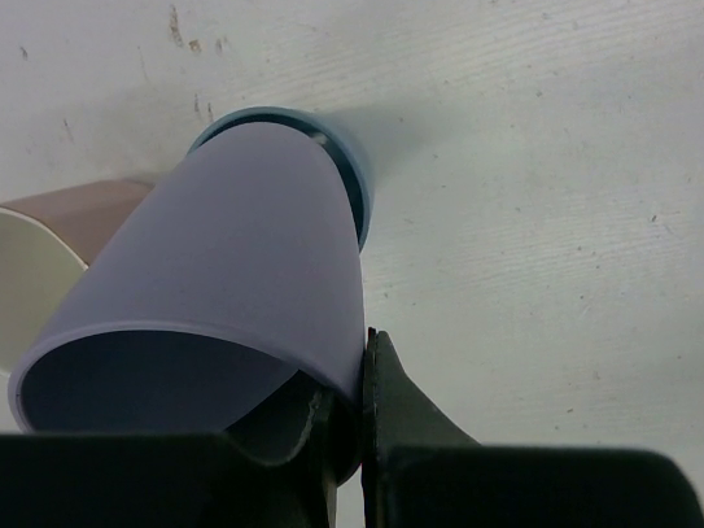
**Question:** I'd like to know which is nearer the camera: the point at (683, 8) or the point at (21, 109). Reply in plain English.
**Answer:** Pretty sure it's the point at (683, 8).

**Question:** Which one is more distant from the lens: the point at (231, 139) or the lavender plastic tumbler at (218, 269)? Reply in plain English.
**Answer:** The point at (231, 139), by depth.

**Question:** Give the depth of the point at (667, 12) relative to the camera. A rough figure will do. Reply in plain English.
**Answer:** Roughly 25 centimeters from the viewpoint.

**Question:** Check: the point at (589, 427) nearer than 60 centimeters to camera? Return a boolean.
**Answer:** True

